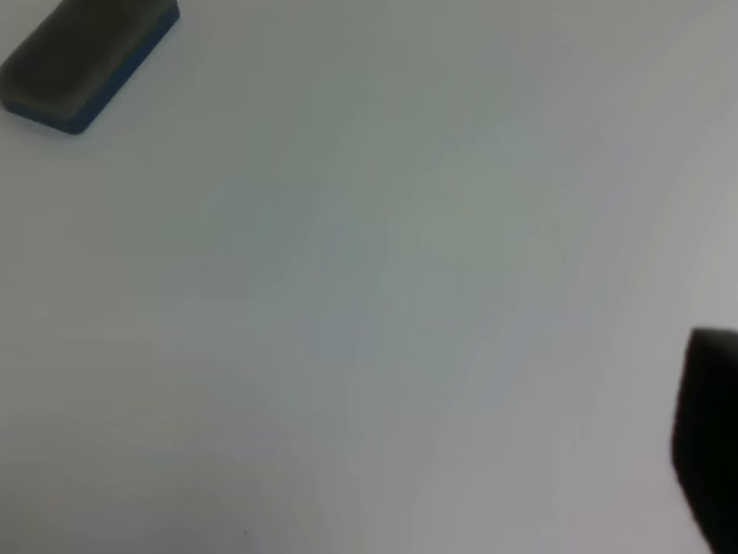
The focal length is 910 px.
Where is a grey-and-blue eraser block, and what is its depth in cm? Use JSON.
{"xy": [61, 76], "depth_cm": 48.3}
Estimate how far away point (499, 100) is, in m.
0.483
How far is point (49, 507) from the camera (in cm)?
37.1
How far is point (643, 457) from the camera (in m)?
0.371
